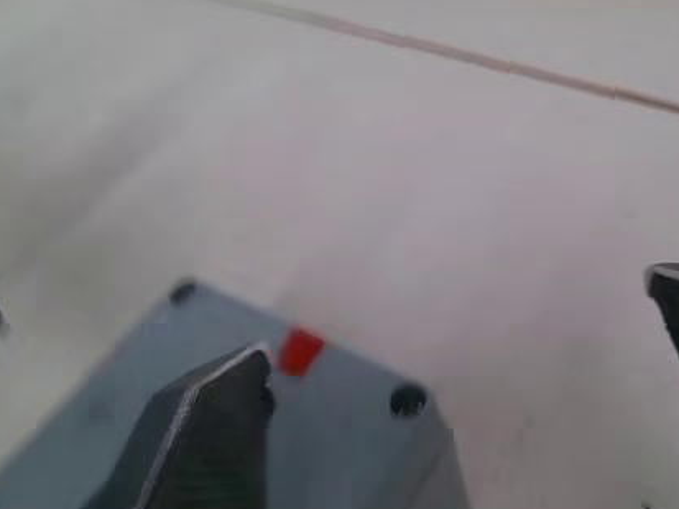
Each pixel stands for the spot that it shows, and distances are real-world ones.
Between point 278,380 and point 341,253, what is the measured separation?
0.096 meters

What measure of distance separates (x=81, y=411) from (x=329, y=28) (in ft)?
0.792

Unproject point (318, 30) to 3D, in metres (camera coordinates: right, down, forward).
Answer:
(-0.009, -0.108, 0.317)

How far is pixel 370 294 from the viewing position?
0.647 ft

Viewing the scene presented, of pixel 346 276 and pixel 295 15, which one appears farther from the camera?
pixel 295 15

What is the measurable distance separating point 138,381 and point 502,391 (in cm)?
9.1

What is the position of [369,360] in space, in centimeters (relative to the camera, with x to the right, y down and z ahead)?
(0.6, 2.0, 11.9)

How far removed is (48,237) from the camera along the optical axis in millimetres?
247

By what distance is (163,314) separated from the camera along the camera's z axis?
0.453 feet

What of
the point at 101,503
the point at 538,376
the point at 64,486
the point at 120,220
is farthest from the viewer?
the point at 120,220

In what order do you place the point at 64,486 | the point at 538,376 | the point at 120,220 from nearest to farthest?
the point at 64,486, the point at 538,376, the point at 120,220

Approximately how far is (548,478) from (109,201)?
0.190 m

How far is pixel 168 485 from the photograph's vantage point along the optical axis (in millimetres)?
71

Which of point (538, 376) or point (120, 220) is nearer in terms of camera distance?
point (538, 376)

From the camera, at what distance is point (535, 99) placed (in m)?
0.250

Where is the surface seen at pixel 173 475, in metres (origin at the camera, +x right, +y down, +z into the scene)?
(-0.018, 0.025, 0.072)

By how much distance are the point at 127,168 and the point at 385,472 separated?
201 mm

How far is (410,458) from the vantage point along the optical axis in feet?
0.358

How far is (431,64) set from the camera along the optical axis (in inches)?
10.93

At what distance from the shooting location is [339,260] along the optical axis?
20.9 cm

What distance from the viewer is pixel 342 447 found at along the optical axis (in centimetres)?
10.7

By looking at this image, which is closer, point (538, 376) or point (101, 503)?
point (101, 503)
